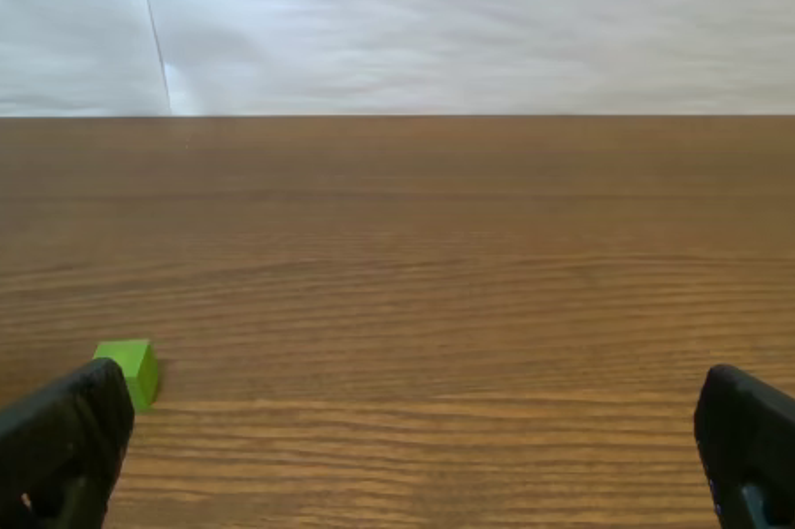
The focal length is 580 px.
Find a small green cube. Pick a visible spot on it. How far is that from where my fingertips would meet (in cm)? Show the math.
Where the fingertips would meet: at (411, 394), depth ≈ 9.9 cm
Small green cube: at (131, 352), depth ≈ 30.1 cm
Forward = object depth - fingertip depth = 30.1 - 9.9 = 20.2 cm
Right of the fingertips ≈ -14.5 cm
Down from the fingertips ≈ 4.1 cm
Distance = √(forward² + right² + down²) = √(20.2² + (-14.5)² + 4.1²) = 25.2 cm
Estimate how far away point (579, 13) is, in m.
0.580
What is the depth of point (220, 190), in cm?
49.1
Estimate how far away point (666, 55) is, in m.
0.607
